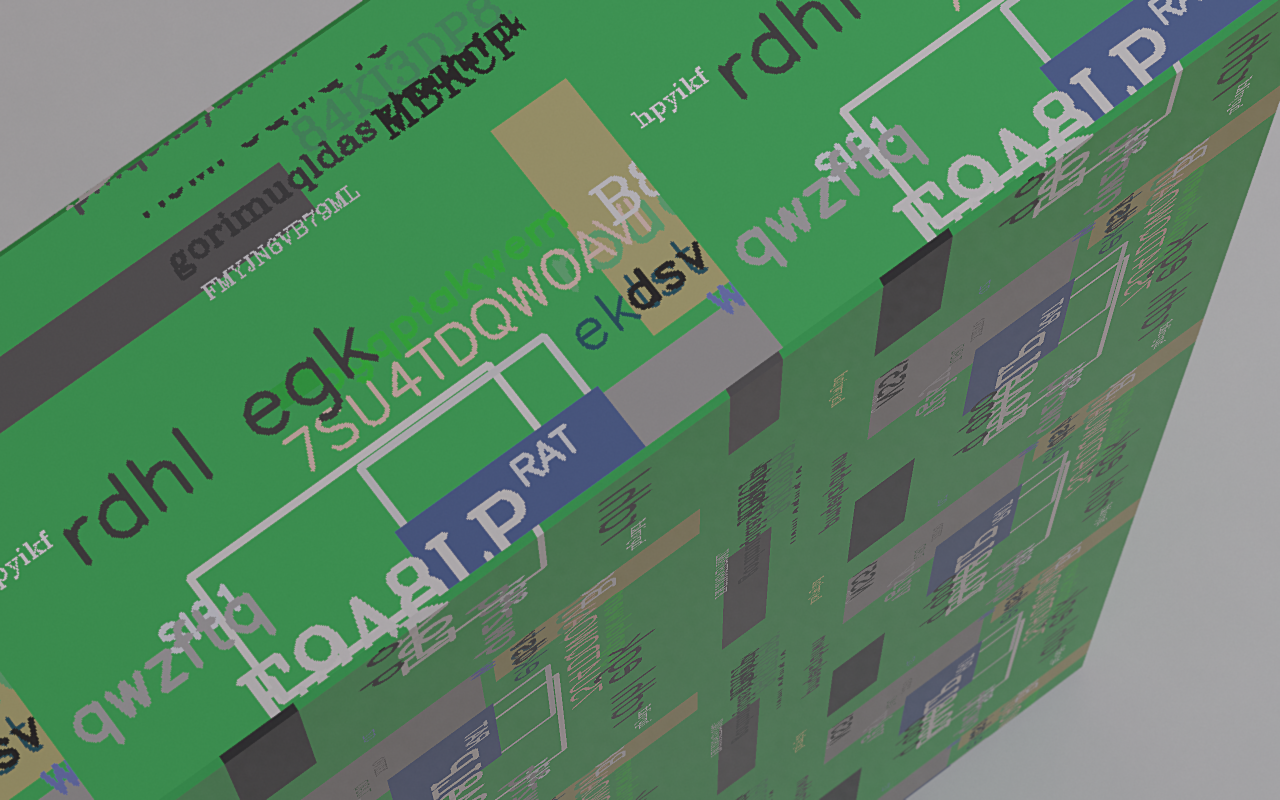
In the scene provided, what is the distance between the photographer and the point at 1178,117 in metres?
0.473

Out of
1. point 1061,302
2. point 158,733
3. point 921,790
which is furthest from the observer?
point 921,790

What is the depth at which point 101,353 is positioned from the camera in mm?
448

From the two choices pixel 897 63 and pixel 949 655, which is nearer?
pixel 897 63

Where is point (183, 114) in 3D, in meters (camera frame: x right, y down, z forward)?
(-0.080, -0.050, 0.776)

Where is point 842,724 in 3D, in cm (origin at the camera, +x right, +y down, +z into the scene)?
(2.9, 4.7, 64.1)

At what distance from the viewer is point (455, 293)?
1.476 feet

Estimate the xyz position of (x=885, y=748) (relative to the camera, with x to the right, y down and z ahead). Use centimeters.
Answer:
(3.8, 5.4, 68.3)

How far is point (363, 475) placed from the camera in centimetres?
44.4

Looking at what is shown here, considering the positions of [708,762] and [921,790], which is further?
[921,790]

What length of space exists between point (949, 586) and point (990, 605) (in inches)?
1.33

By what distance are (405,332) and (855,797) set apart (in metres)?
0.269

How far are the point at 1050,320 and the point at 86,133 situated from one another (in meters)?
0.301

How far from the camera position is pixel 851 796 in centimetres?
69.9

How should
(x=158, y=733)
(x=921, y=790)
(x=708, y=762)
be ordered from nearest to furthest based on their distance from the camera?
(x=158, y=733) < (x=708, y=762) < (x=921, y=790)

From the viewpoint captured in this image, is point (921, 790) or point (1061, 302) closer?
point (1061, 302)

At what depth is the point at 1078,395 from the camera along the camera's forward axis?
1.833 feet

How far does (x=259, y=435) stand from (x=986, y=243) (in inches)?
3.11

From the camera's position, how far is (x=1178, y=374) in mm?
590

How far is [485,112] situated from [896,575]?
0.463 feet

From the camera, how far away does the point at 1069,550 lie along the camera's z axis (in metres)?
0.645

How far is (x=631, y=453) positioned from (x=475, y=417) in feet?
0.053

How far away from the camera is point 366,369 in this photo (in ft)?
1.469
